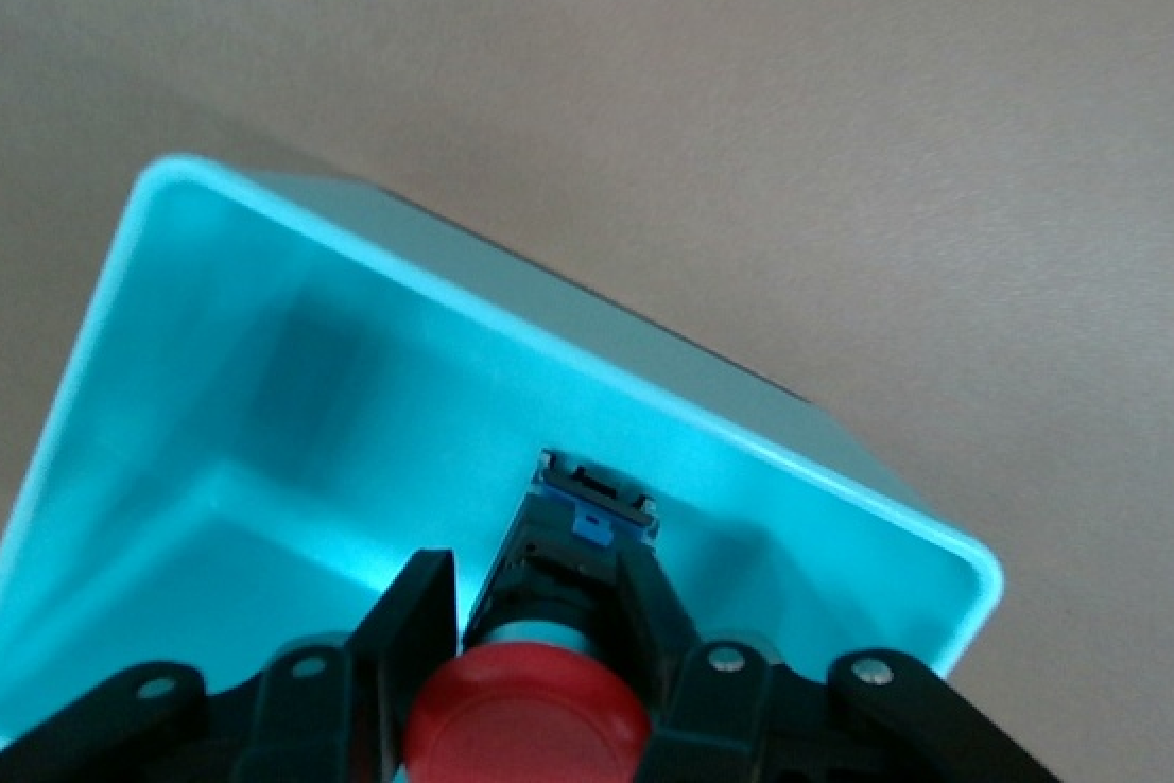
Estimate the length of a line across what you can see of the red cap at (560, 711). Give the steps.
Real size ≈ 3.4 cm
Edge pixels: (412, 711), (644, 711)
Size in the image = 644 - 412 = 232 px
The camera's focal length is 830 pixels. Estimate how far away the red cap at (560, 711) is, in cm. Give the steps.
Depth = focal length * real size / size in the image = 830 * 3.4 / 232 = 12.2 cm
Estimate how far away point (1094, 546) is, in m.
0.20
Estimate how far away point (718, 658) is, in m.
0.12
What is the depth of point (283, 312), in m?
0.19
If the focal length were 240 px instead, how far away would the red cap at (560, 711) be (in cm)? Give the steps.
Depth = focal length * real size / size in the image = 240 * 3.4 / 232 = 3.5 cm
